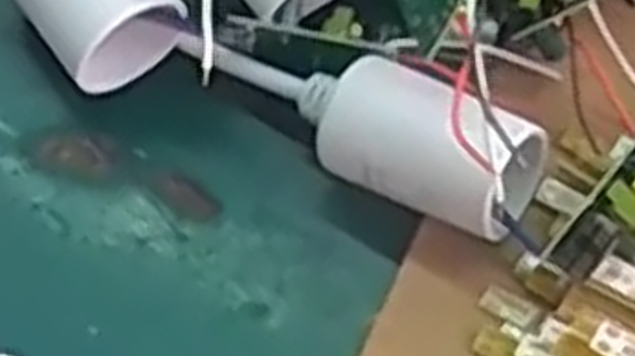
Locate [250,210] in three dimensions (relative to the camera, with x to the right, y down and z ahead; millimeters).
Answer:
(-15, 7, 311)

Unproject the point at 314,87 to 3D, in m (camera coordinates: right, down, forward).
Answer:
(-0.001, -0.020, 0.305)

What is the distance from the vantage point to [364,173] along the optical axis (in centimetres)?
29.5

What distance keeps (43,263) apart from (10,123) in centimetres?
3.7

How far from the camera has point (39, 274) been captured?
0.998ft

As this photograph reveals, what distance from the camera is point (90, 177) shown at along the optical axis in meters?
0.32

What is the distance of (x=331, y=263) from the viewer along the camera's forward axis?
1.000ft

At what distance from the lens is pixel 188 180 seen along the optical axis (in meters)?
0.31

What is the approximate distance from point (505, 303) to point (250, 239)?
5.8 cm

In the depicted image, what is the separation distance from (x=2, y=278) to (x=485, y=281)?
10.6cm

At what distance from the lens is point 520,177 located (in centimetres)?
30.1

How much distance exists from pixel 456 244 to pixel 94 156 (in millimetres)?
85

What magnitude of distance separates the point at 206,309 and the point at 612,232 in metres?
0.09

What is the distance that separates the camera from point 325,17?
12.52 inches

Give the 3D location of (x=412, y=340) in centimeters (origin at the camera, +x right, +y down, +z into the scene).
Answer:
(2.0, 3.4, 29.2)

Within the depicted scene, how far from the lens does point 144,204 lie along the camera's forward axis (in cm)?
30.9

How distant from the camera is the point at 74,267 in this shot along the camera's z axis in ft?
0.99
